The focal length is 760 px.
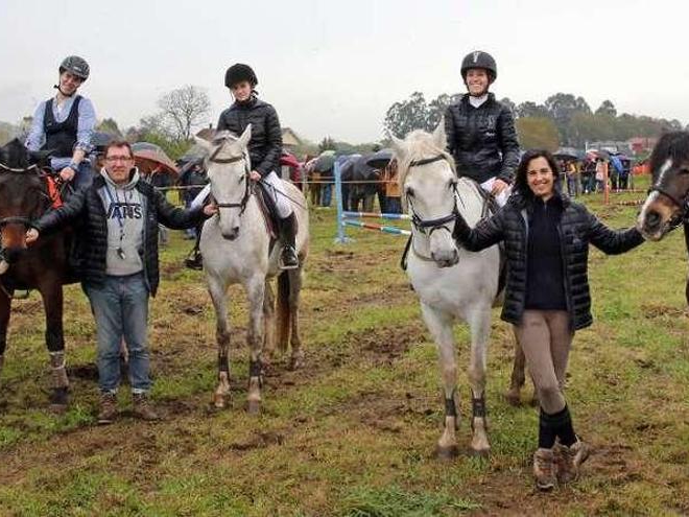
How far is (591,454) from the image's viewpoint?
5.41m

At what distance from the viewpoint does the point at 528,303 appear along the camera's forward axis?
4637 mm

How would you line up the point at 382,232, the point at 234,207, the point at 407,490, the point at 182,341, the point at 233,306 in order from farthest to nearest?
the point at 382,232, the point at 233,306, the point at 182,341, the point at 234,207, the point at 407,490

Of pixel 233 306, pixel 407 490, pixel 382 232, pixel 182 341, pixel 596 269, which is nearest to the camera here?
pixel 407 490

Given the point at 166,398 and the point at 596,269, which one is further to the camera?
the point at 596,269

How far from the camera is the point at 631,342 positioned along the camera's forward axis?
8564mm

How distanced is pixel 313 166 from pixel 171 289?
61.8ft

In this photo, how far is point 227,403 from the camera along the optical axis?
22.1 feet

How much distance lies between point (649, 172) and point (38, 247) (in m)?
4.74

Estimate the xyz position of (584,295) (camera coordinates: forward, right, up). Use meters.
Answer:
(4.62, 1.45, -0.22)

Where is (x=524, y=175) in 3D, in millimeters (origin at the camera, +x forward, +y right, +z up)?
(4727, 1119, 513)

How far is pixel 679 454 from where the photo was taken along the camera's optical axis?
5.36 m

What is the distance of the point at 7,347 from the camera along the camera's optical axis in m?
8.84

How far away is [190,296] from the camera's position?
11743 millimetres

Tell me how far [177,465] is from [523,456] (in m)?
2.44

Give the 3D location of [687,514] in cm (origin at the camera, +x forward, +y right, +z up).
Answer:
(449, 203, -151)

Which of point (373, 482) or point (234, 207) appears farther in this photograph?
point (234, 207)

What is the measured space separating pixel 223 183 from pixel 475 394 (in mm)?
2615

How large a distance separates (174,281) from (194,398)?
6155mm

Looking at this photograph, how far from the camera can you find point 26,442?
592 cm

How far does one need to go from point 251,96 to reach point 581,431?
167 inches

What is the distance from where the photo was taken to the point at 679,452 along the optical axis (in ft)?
17.7
